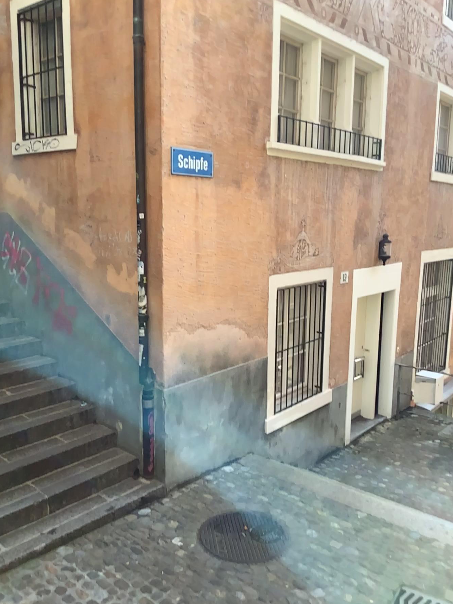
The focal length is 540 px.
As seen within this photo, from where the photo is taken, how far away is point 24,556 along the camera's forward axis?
3.77m

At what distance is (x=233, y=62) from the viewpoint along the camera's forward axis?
479 cm

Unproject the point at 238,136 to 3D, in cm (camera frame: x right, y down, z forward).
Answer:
(11, -151, 496)

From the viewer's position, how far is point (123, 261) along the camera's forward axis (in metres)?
4.71

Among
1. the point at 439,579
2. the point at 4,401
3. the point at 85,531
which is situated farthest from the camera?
the point at 4,401

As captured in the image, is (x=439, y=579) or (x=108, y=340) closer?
(x=439, y=579)

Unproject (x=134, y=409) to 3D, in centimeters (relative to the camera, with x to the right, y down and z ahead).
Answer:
(-84, 98, 494)

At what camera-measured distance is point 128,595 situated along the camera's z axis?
3.46 meters

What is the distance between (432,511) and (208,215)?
3182 millimetres

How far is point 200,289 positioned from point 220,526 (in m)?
1.98

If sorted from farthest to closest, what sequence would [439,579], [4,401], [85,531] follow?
[4,401] > [85,531] > [439,579]

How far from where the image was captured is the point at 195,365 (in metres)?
4.94

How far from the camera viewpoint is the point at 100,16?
15.0 feet

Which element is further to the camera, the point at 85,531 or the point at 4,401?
the point at 4,401

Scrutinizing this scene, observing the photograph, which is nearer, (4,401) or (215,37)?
(215,37)

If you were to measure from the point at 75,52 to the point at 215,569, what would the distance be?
433cm

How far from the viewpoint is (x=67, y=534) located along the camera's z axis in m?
4.03

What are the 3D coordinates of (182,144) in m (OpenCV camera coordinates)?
(-0.37, -1.32, 4.56)

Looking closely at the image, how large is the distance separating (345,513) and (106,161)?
360cm

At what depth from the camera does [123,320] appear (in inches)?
190

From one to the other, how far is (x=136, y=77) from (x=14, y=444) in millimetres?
3163

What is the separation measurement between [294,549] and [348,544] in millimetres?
424

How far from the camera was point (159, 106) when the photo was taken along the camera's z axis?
428 centimetres
